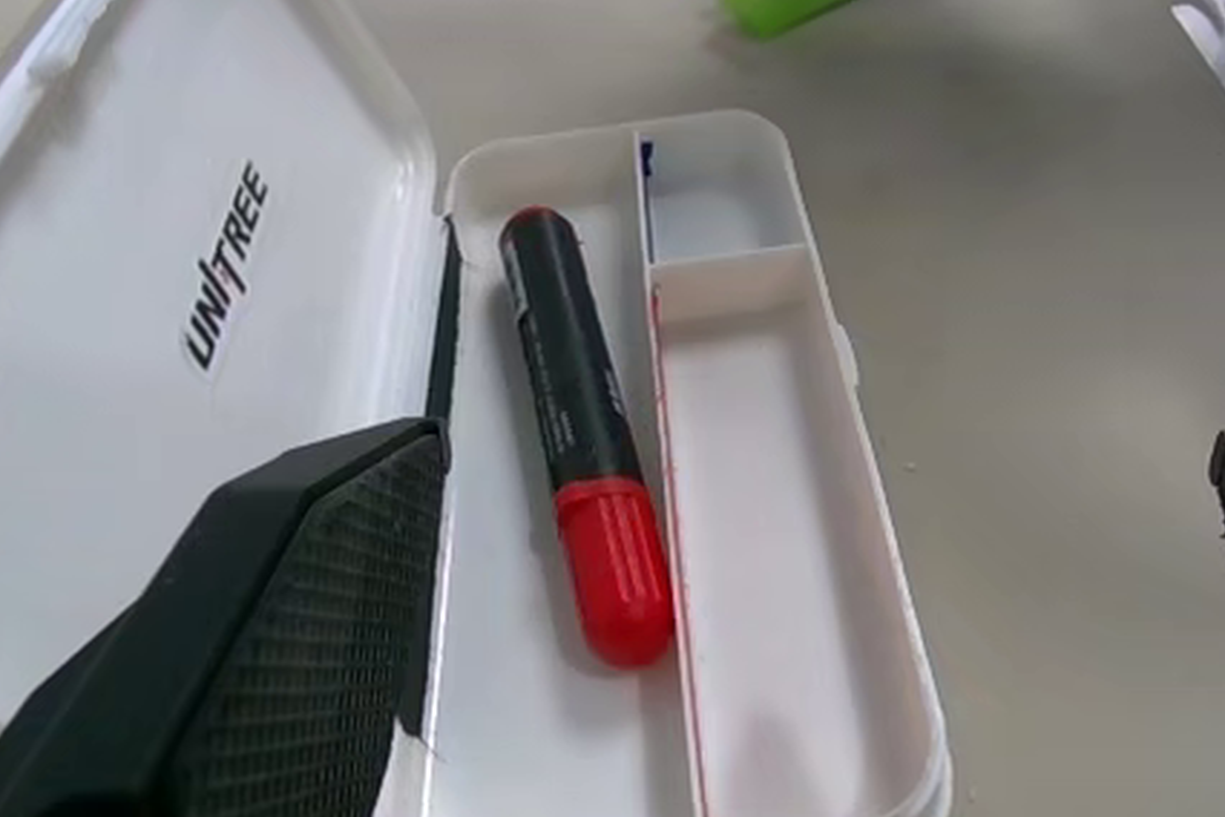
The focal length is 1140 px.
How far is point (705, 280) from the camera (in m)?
0.252
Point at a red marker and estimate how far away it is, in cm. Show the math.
Location: (602, 501)
Opposite edges: (545, 446), (629, 426)
Size in the image = sqrt((629 - 545)^2 + (446 - 426)^2) = 86 px
Real size ≈ 1.6 cm
Distance from the camera = focal length * real size / size in the image = 1140 * 1.6 / 86 = 21.2 cm
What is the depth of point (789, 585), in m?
0.208
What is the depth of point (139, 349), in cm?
15.9
